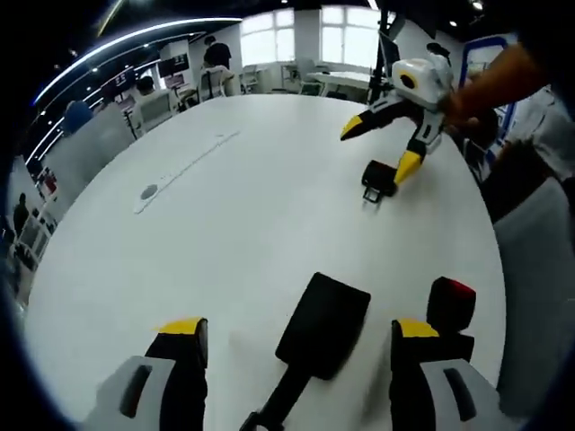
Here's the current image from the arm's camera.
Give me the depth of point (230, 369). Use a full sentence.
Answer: Measured from the camera, point (230, 369) is 12.2cm away.
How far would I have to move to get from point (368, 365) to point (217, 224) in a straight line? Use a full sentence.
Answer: The Euclidean distance from point (368, 365) to point (217, 224) measures 22.1cm.
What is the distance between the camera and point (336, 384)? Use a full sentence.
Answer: The range from the camera to point (336, 384) is 11.4cm.
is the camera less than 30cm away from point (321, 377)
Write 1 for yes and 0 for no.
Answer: 1
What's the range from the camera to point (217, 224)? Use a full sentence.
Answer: The distance between the lens and point (217, 224) is 22.0cm.
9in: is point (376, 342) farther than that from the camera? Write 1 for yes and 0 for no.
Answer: 0
